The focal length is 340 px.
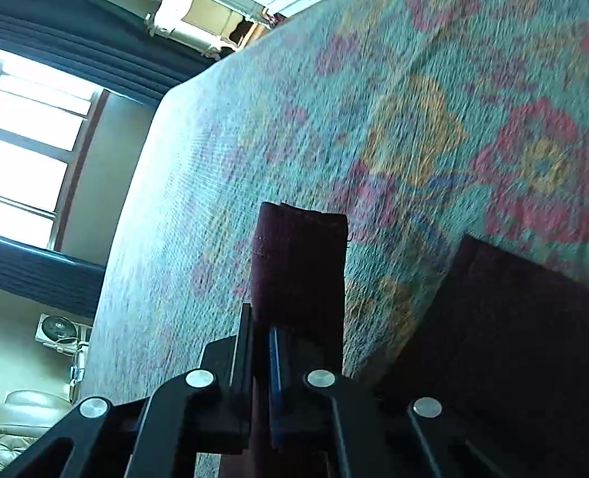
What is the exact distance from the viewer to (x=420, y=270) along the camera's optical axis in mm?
182

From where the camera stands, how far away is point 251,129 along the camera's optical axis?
0.43 m

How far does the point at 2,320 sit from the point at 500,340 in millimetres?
3671

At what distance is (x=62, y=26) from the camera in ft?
6.67

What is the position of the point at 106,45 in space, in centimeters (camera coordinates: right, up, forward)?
(-159.6, 169.8, 230.4)

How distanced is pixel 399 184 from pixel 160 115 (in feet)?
4.78

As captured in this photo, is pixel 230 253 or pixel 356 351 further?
pixel 230 253

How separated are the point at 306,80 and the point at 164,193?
547mm

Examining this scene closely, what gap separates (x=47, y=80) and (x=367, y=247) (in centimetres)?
347.3

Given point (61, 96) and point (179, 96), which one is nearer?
point (179, 96)

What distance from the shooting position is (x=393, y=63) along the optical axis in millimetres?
238

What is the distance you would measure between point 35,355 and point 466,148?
323.1cm

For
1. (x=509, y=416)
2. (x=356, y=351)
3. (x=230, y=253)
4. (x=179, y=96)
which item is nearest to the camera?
(x=509, y=416)

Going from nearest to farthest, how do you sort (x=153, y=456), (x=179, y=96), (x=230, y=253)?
(x=153, y=456), (x=230, y=253), (x=179, y=96)

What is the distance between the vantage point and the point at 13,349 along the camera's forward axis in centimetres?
209.0

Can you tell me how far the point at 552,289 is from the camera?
0.387 ft

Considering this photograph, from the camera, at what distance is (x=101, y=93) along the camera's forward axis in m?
2.59

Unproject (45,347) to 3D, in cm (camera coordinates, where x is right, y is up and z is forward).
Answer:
(-218.3, -98.7, 235.1)

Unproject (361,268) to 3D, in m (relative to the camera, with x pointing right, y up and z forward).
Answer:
(0.043, -0.019, 0.218)

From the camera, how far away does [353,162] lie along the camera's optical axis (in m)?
0.25

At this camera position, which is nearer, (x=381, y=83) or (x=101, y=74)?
(x=381, y=83)

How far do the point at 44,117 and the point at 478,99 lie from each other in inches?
136.83

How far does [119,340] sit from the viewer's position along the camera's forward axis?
2.694ft
